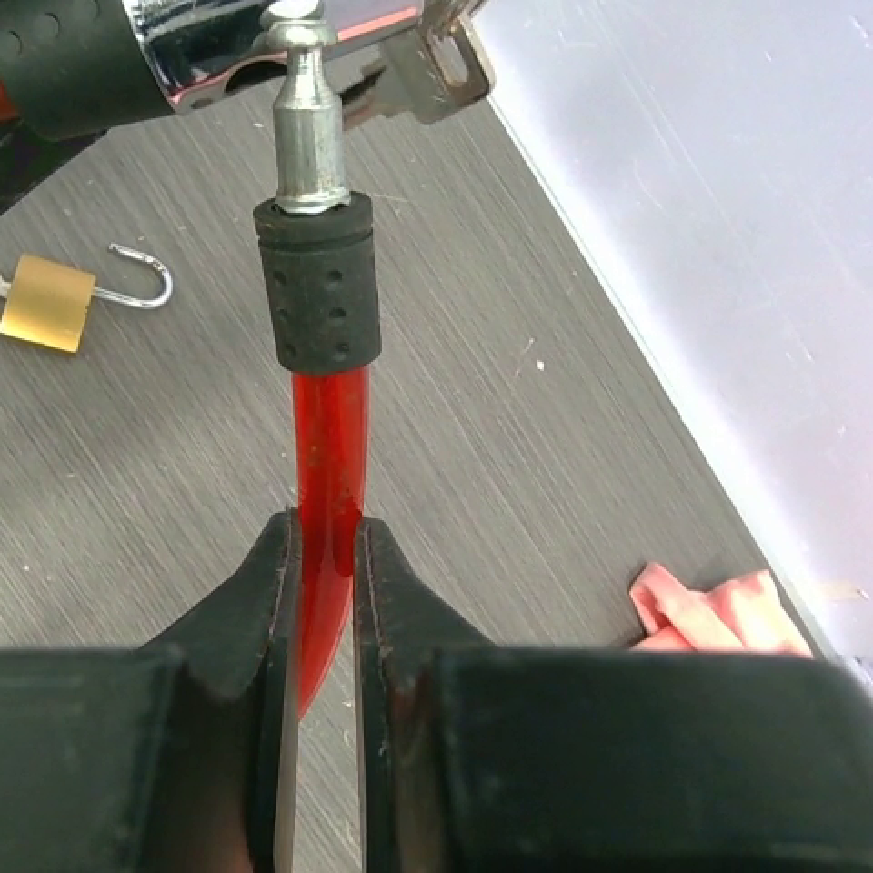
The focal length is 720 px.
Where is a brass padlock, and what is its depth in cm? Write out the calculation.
Position in the image: (48, 295)
Edges: (61, 265), (72, 352)
Size in pixels = √((72 − 61)² + (352 − 265)²) = 88 px
Real size ≈ 4.8 cm
Distance from the camera = focal length × real size ÷ size in pixels = 720 × 4.8 ÷ 88 = 39.3 cm
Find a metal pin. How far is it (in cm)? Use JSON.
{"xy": [306, 110], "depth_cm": 9.7}
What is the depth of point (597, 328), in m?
0.57
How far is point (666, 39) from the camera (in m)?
0.48
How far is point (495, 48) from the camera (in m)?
0.58
